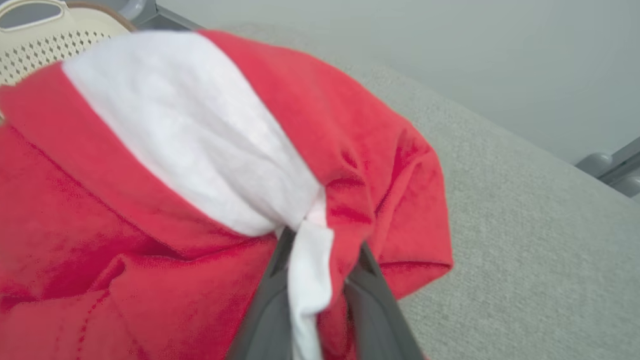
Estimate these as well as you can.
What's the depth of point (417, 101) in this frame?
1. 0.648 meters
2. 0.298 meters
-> 2.
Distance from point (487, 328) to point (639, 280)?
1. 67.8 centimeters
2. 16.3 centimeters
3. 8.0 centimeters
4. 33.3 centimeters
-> 2.
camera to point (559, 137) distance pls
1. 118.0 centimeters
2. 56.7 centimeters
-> 2.
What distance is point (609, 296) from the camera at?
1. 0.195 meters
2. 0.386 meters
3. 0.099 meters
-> 1.
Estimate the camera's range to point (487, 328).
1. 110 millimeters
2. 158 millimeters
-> 2.
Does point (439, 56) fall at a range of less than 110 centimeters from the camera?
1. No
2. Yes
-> 2.
